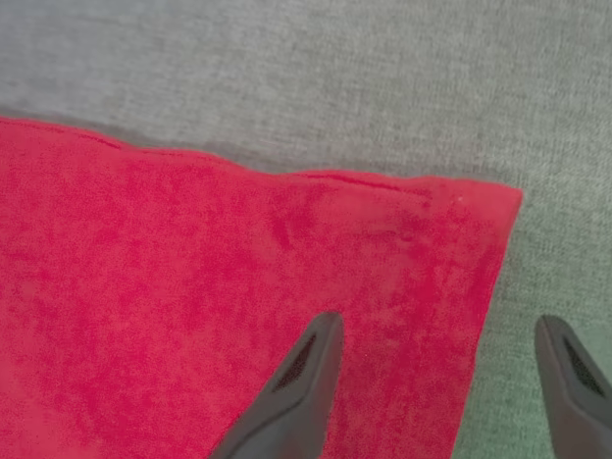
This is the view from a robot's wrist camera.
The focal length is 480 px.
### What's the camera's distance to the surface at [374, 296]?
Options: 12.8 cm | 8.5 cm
12.8 cm

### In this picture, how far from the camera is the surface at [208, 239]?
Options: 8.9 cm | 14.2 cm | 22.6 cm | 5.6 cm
14.2 cm

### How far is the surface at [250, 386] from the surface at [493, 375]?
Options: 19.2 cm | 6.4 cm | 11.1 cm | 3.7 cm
6.4 cm

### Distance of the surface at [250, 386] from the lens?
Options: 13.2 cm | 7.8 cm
13.2 cm

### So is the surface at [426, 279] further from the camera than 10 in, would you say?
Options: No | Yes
No

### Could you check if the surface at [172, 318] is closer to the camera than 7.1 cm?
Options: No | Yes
No

